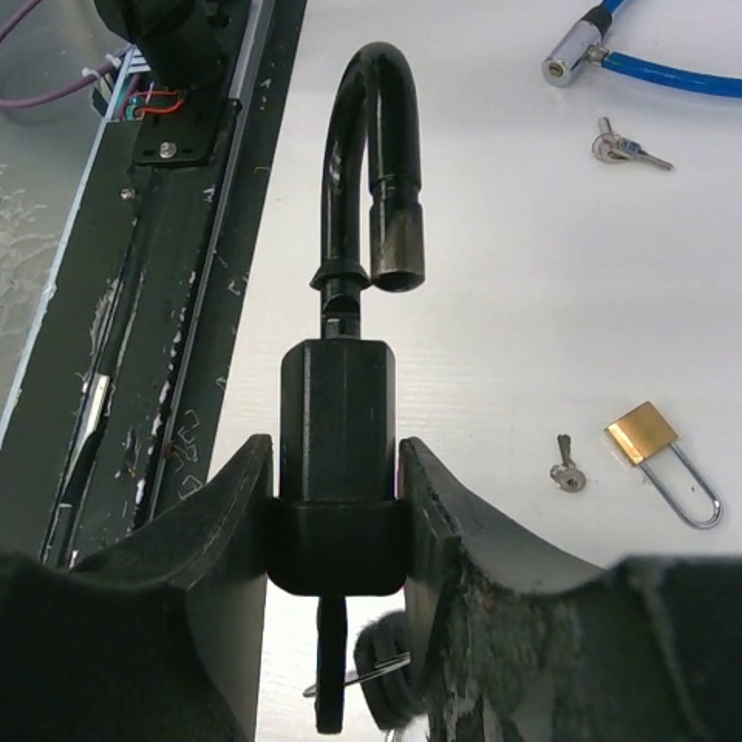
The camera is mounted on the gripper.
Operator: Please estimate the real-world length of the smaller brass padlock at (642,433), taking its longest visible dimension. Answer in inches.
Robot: ~2.9 inches
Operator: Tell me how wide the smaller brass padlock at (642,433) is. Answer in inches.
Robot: ~1.0 inches
